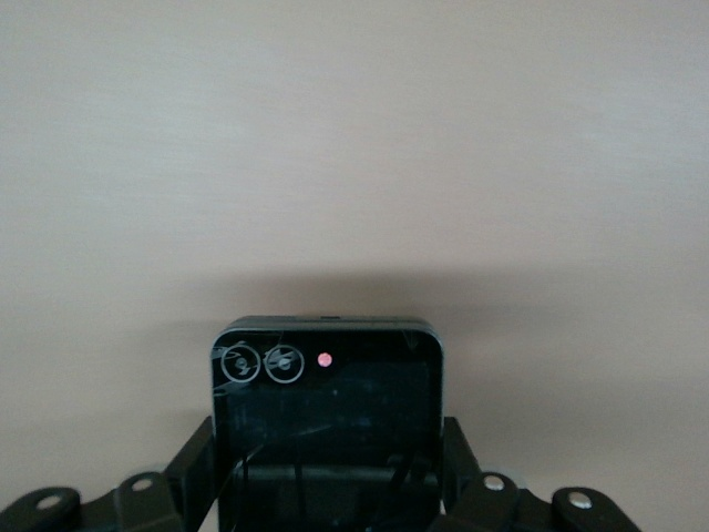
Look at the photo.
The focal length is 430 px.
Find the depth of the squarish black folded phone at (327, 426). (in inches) 5.3 inches
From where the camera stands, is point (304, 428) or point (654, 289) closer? point (304, 428)
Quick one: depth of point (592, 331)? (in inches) 7.8 inches
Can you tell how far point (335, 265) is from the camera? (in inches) 7.4 inches
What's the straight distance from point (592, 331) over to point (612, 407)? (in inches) 1.5 inches
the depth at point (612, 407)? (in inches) 8.0 inches
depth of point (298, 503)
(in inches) 5.3 inches
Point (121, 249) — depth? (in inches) 7.2 inches
